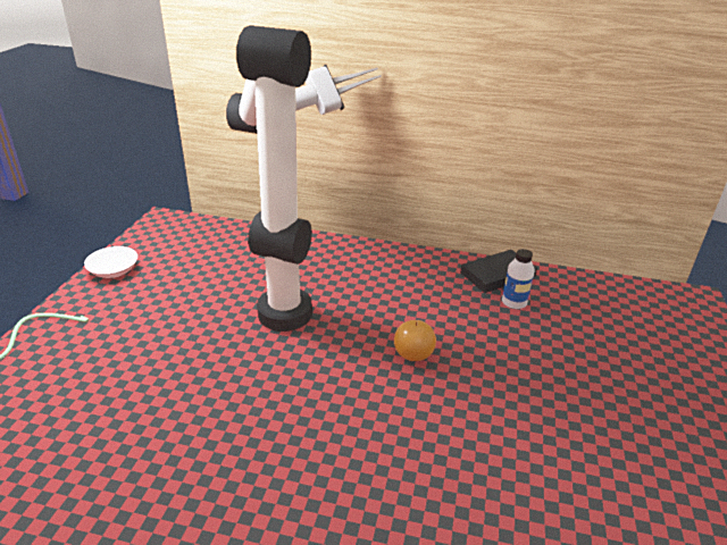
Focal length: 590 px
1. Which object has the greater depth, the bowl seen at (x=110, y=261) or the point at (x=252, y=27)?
the bowl seen at (x=110, y=261)
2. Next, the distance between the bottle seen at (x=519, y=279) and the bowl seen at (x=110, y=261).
about 83.2 cm
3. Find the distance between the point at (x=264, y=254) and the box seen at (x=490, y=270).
about 47.7 cm
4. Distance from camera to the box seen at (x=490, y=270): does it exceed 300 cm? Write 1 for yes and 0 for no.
0
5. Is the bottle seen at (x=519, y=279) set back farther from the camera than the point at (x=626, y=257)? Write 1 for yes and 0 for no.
0
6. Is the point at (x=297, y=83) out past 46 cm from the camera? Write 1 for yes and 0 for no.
1
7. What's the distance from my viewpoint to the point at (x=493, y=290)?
about 118.6 cm
